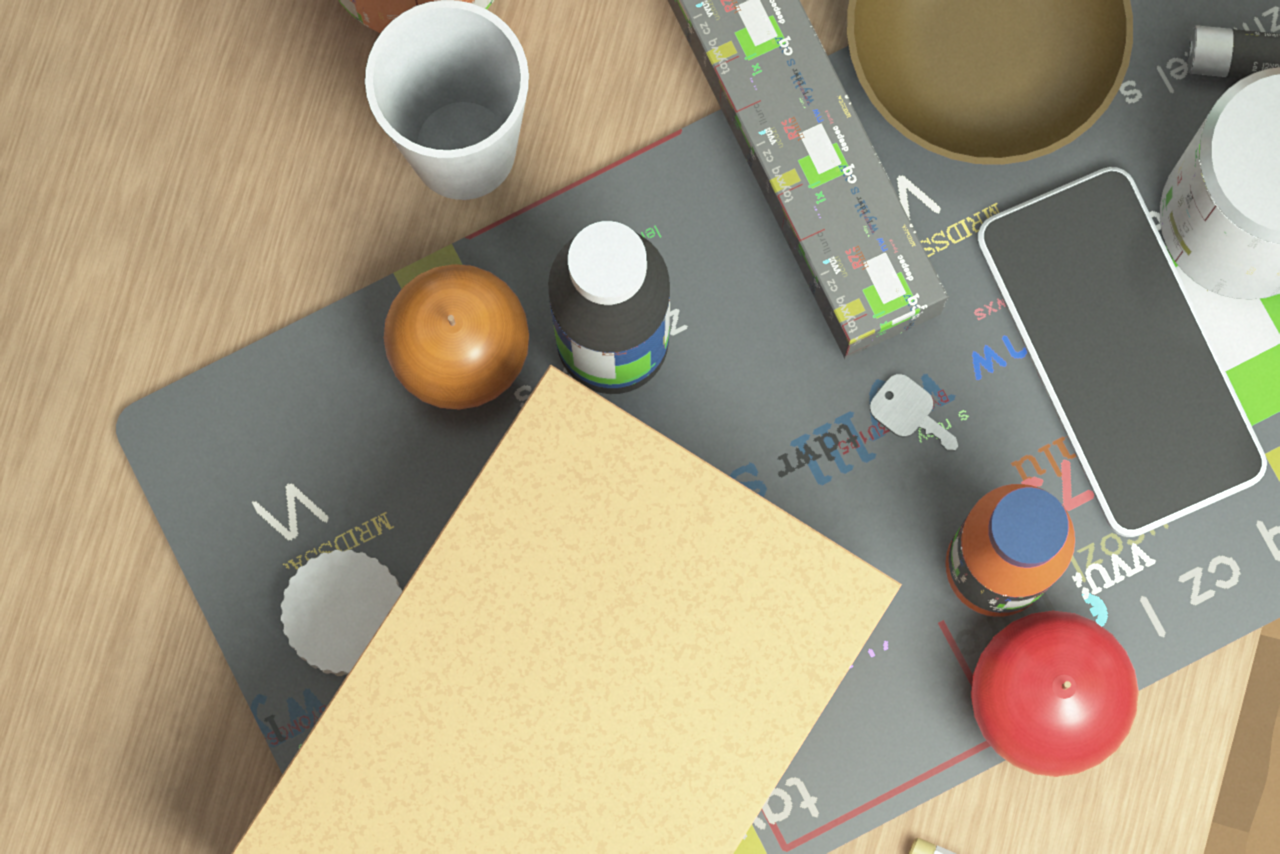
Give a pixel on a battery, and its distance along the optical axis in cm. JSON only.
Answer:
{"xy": [1231, 52], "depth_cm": 135.3}

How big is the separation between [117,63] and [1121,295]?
0.451 meters

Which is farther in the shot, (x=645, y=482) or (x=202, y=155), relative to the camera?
(x=202, y=155)

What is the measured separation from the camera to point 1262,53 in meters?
1.353

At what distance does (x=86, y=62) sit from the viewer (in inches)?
54.29

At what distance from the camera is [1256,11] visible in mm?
1378

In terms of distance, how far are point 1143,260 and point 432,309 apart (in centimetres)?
30.9

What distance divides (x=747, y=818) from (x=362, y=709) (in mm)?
158

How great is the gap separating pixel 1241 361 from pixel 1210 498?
64 mm

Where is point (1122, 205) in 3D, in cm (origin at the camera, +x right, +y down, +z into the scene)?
(20.9, -9.6, 135.4)

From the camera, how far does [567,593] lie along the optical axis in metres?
1.245

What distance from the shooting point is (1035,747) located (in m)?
1.270

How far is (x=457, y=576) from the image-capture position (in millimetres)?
1247

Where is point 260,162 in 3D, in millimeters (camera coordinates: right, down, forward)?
(-166, -116, 1371)

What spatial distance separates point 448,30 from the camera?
4.241ft

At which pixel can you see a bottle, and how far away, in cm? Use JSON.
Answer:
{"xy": [610, 308], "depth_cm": 122.1}

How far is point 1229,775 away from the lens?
1.989 meters

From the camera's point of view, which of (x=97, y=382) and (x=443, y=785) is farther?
(x=97, y=382)

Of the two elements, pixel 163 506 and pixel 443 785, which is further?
pixel 163 506
